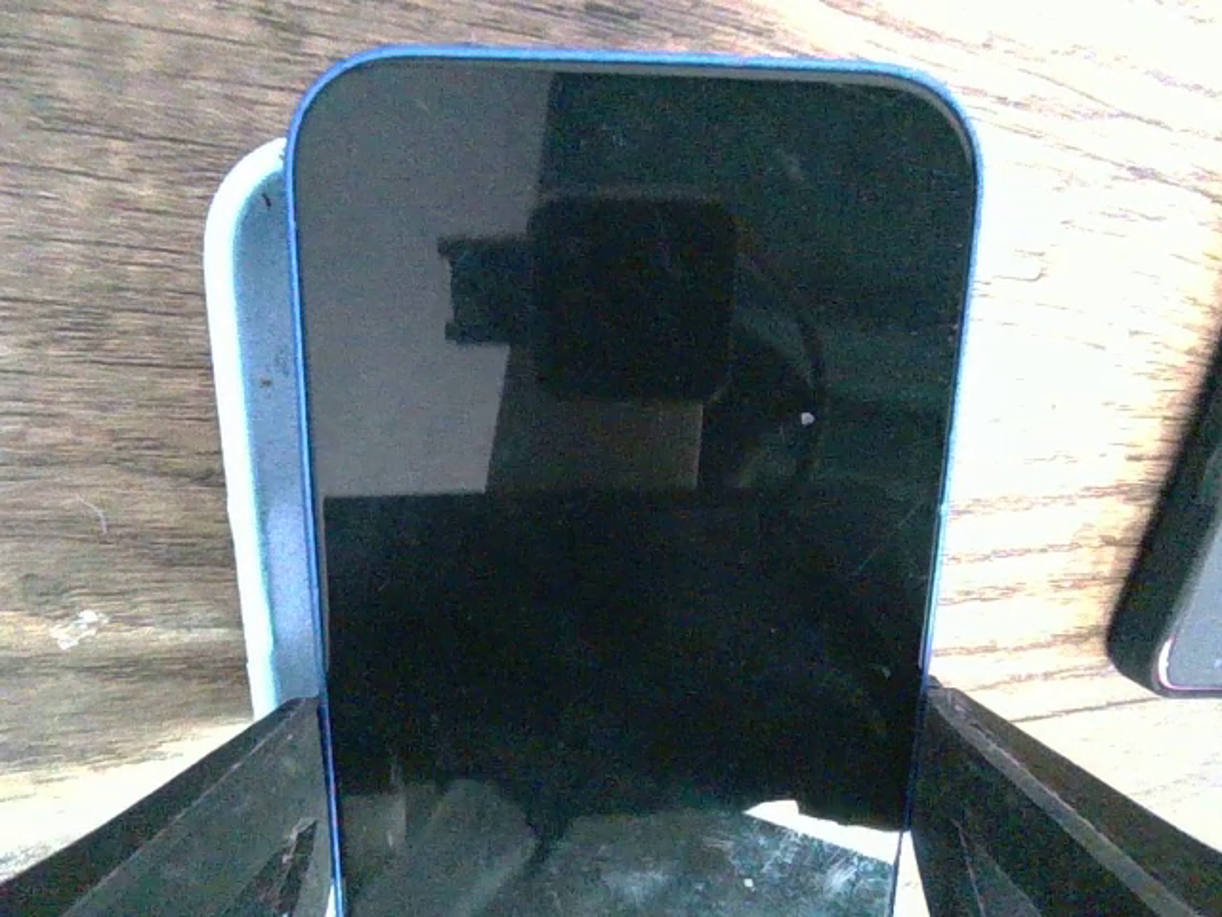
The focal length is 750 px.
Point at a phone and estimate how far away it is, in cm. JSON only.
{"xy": [631, 306], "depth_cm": 7.8}
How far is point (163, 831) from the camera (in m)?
0.060
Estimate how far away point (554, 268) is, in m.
0.077
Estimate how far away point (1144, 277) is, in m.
0.158
